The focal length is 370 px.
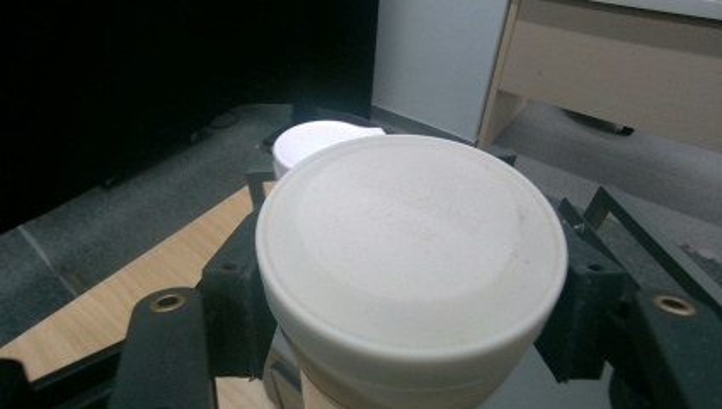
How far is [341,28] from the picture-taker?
1310 mm

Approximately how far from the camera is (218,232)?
51.6 cm

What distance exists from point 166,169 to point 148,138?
0.26 meters

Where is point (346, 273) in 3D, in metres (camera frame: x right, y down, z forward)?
(-0.002, 0.012, 0.064)

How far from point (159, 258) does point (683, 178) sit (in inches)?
78.20

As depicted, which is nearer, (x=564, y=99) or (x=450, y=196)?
(x=450, y=196)

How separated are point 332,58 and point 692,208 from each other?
1.52 metres

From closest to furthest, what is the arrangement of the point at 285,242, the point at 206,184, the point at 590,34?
1. the point at 285,242
2. the point at 590,34
3. the point at 206,184

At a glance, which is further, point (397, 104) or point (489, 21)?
point (397, 104)

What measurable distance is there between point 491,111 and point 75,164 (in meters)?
1.60

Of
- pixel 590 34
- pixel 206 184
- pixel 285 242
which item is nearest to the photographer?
pixel 285 242

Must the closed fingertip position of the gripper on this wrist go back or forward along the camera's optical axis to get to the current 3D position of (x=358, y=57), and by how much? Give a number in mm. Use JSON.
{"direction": "forward", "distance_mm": 1240}

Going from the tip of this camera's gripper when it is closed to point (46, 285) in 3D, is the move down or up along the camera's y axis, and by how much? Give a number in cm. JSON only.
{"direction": "down", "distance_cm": 26.8}

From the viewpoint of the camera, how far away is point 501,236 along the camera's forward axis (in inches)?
2.79

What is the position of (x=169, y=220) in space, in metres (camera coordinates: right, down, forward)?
(-0.755, 0.064, 1.459)

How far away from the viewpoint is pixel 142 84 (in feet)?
4.40

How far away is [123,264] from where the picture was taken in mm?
1306

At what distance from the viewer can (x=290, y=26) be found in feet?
4.41

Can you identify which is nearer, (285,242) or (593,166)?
(285,242)

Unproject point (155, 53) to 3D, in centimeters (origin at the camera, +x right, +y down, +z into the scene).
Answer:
(-73.2, -54.0, 131.6)

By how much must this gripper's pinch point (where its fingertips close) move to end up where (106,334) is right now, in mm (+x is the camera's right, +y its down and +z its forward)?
(-288, 136, 291)

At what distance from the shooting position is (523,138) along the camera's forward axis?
1827 millimetres

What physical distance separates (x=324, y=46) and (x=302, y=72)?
138mm

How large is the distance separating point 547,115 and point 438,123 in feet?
2.34

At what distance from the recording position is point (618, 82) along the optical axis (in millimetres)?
1185

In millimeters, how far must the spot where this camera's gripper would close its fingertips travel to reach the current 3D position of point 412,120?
1733

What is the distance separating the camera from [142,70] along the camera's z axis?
131.5cm
